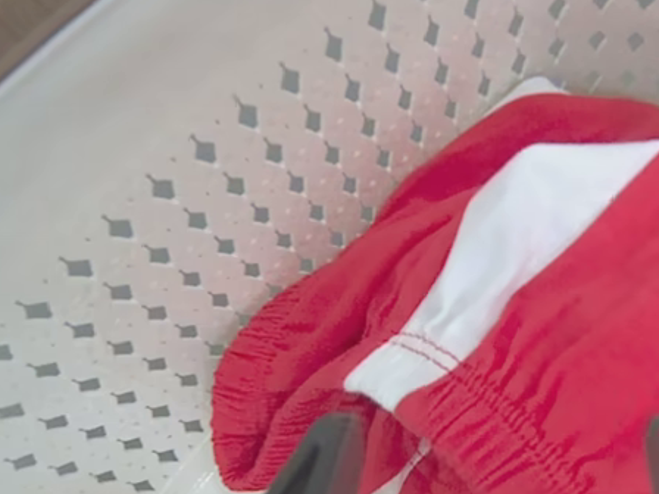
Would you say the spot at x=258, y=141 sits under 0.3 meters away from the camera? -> yes
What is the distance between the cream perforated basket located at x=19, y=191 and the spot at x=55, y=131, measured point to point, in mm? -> 14
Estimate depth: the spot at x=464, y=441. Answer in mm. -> 141
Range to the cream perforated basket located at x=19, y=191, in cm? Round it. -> 16
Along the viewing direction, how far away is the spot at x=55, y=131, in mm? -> 155
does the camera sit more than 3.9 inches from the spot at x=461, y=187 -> yes
